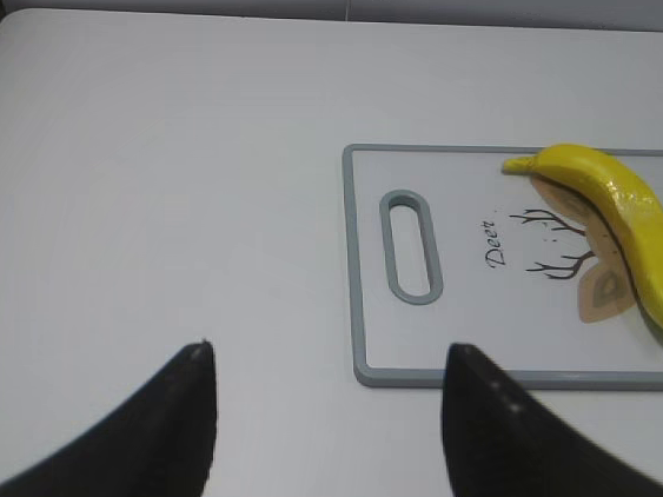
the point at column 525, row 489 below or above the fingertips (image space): below
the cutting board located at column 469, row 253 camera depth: 44.1 cm
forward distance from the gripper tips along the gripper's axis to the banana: 29.6 cm
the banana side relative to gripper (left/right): right
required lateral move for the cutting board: right
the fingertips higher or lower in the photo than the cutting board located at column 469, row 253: lower
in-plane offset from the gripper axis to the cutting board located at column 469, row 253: 11.1 cm right, 9.6 cm down
